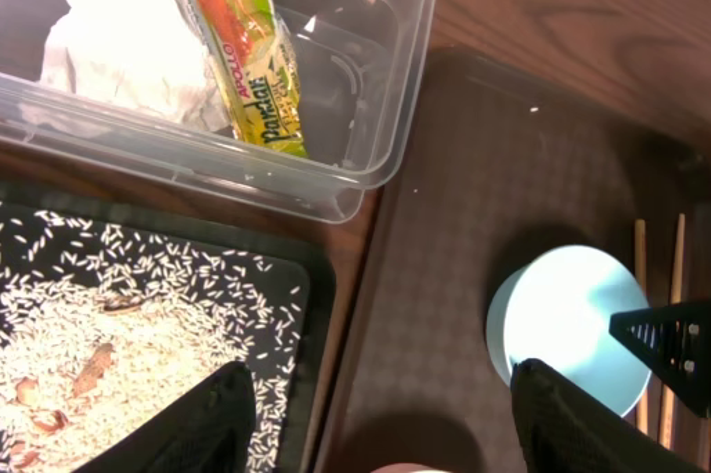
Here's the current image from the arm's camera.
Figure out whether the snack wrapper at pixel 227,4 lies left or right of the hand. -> left
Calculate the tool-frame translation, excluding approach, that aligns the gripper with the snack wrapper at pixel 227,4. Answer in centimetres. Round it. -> 9 cm left, then 7 cm up
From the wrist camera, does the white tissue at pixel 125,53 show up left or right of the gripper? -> left
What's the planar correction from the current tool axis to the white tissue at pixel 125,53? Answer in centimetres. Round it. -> 16 cm left, then 5 cm up
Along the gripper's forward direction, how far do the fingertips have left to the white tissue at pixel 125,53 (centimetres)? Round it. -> 22 cm
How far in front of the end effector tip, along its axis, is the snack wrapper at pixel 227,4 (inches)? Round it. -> 8 in
